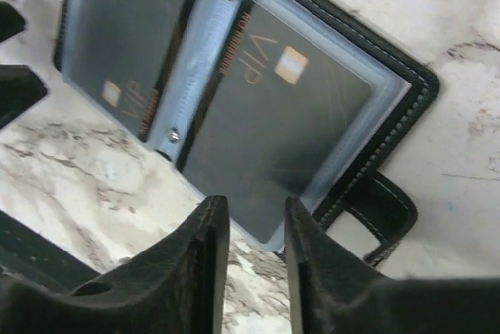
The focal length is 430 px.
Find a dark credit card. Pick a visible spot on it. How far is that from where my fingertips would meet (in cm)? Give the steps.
Where the fingertips would meet: at (254, 205), depth ≈ 14.9 cm
Dark credit card: at (284, 100), depth ≈ 15.0 cm
Ahead = object depth − fingertip depth = 15.0 − 14.9 = 0.1 cm
Right of the fingertips ≈ 1.0 cm
Down from the fingertips ≈ -3.6 cm
Straight-line distance = √(ahead² + right² + down²) = √(0.1² + 1.0² + (-3.6)²) = 3.7 cm
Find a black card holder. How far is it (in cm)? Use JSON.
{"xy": [362, 193], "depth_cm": 15.7}
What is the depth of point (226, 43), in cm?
15.4
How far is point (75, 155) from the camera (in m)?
0.248
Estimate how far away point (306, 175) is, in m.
0.159
